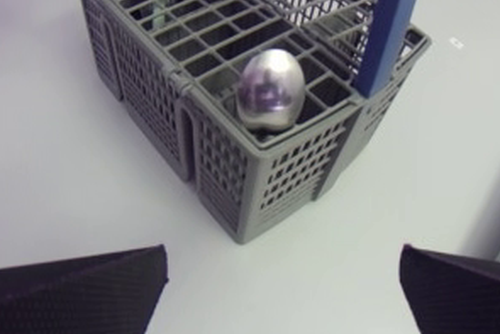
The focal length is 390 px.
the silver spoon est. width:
3 centimetres
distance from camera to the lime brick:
No lime brick in view
